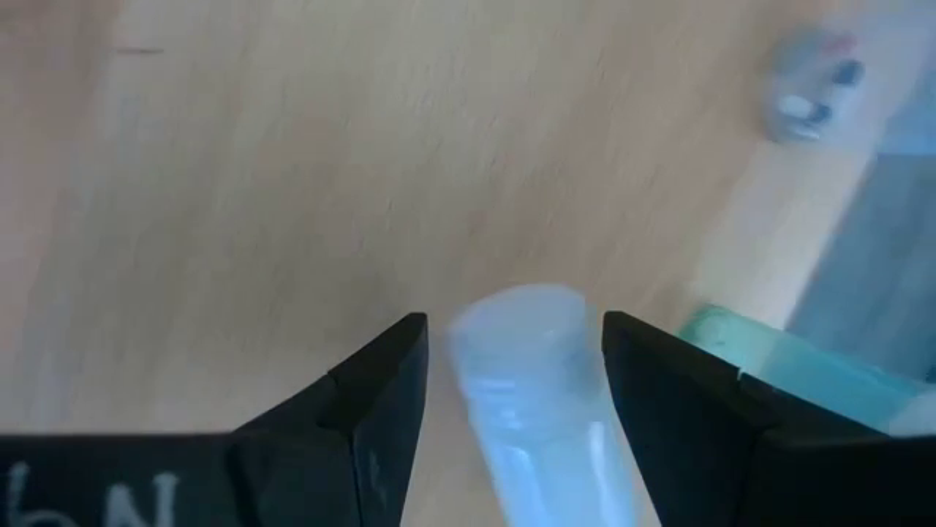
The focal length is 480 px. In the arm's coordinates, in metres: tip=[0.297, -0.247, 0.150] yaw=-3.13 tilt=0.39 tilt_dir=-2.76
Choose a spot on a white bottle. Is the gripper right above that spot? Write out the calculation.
White bottle: pixel (528, 360)
Where the gripper would land: (490, 325)
Gap right in the image ≈ 0.010 m
Gap up in the image ≈ -0.010 m
Image right, in the arm's axes = (cos(yaw), sin(yaw)) = (cos(-3.13), sin(-3.13)) = (-1.000, -0.012)
Image up, in the arm's axes = (-sin(yaw), cos(yaw)) = (0.012, -1.000)
Move = gap right × image right + gap up × image up = 0.010 × (-1.000, -0.012) + (-0.010) × (0.012, -1.000) = (-0.010, 0.010) m
Target = tip + move = (0.297, -0.247) + (-0.010, 0.010) = (0.287, -0.237) m
Length of the move = √((-0.010)² + 0.010²) = 0.014 m
Lined up (within 0.02 m)? 0.014 < 0.02, so yes
